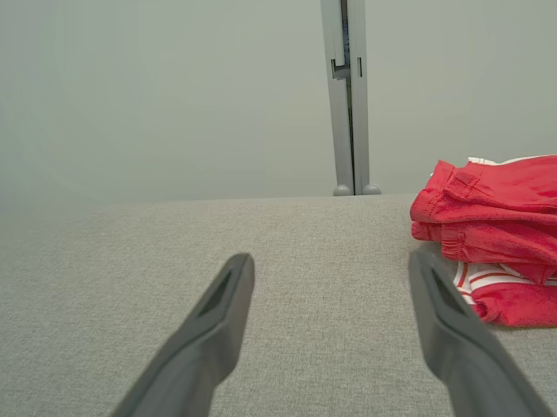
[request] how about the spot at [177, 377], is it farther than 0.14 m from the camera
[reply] No
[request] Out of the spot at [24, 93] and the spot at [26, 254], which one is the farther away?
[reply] The spot at [24, 93]
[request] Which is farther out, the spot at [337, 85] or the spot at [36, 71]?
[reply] The spot at [36, 71]
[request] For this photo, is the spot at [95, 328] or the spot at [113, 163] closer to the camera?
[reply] The spot at [95, 328]
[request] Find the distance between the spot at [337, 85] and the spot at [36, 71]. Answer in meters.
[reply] About 0.680 m
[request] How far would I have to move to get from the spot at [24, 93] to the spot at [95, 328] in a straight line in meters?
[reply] About 0.862 m
